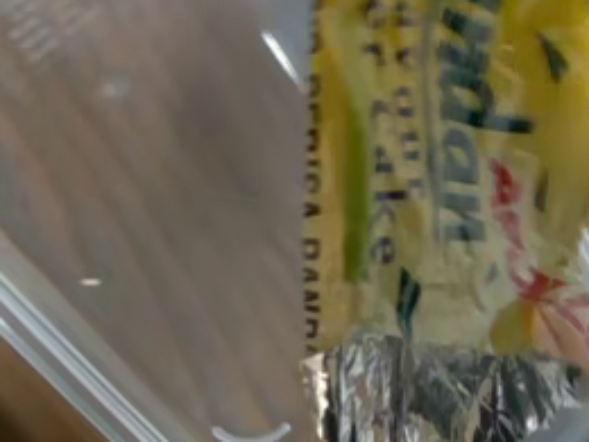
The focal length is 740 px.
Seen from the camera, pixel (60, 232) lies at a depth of 24 cm.
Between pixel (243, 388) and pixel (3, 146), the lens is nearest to pixel (3, 146).
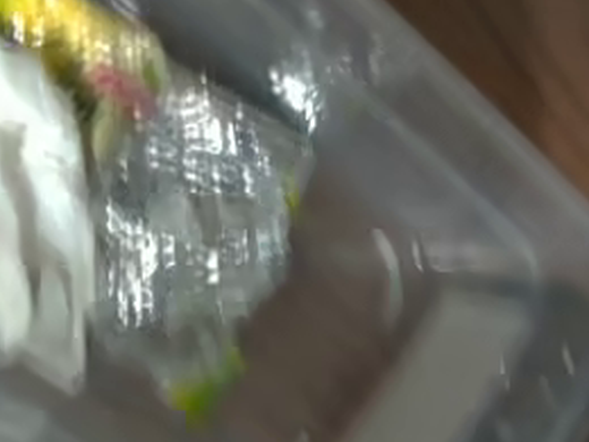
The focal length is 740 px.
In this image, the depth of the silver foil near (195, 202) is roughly 24 cm.
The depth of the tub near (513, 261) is 21 cm.
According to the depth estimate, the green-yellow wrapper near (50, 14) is 22 cm from the camera.
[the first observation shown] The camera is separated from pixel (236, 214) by 27 cm.
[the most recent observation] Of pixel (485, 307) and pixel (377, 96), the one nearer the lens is pixel (485, 307).
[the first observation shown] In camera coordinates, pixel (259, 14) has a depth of 26 cm.
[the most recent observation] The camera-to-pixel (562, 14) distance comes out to 31 cm.
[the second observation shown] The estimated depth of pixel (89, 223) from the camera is 22 cm.
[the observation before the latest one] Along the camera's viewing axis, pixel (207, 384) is 27 cm out.
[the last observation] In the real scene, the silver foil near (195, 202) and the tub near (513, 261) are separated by 10 cm, point to point.
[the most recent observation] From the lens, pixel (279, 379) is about 27 cm away.
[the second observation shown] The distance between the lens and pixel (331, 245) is 27 cm.
